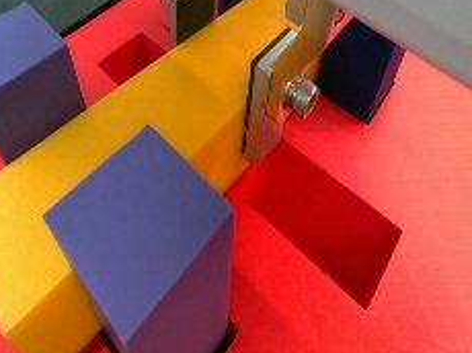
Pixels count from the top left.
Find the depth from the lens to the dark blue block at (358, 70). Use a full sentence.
Looking through the camera, the dark blue block at (358, 70) is about 148 mm away.
